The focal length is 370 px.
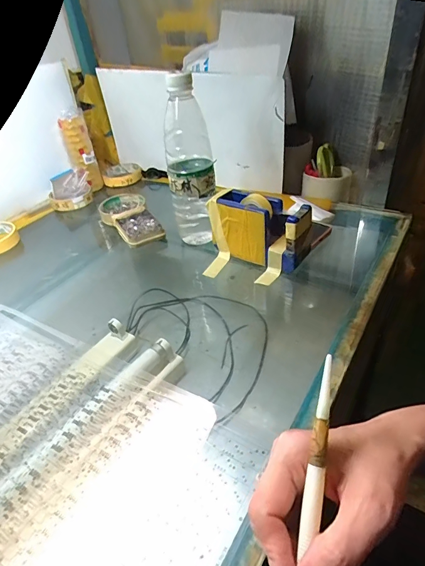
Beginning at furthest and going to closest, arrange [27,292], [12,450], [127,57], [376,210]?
[127,57]
[27,292]
[376,210]
[12,450]

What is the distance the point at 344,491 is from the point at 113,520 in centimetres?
16.8

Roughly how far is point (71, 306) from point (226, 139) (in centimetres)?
44.1

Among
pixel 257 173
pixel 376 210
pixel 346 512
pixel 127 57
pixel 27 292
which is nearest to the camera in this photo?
pixel 346 512

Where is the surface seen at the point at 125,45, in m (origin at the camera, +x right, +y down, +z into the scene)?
(-0.221, -0.605, 0.936)

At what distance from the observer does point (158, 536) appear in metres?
0.254

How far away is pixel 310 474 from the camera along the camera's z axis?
0.202 meters

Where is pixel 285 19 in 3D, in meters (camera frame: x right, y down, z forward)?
(0.116, -0.418, 0.583)

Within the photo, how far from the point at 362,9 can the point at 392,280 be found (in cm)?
40.3

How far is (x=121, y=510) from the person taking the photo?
0.270 meters

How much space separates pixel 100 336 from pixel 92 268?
0.210 meters

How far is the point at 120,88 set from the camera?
2.529ft

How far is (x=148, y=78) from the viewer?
0.719m

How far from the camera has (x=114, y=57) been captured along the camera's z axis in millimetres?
996

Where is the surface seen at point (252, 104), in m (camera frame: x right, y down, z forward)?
(0.063, -0.283, 0.582)

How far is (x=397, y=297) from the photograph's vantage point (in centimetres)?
57.3

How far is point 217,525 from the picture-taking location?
0.256m

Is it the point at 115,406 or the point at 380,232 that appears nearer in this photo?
the point at 115,406

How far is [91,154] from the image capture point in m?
0.762

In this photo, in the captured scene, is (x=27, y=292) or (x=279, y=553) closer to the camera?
(x=279, y=553)

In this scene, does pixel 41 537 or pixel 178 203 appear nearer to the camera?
pixel 41 537

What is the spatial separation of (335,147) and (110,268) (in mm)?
537

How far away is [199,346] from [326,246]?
318 millimetres
